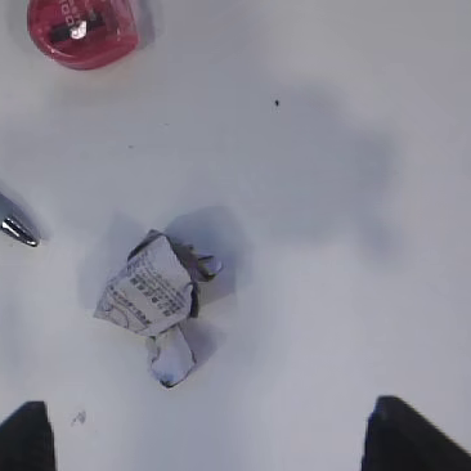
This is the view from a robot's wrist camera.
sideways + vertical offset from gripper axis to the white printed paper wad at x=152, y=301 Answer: The alignment correction needed for the white printed paper wad at x=152, y=301 in the gripper's own frame is 1.9 cm left and 4.0 cm down.
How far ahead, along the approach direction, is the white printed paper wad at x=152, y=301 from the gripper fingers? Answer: The white printed paper wad at x=152, y=301 is 13.3 cm ahead.
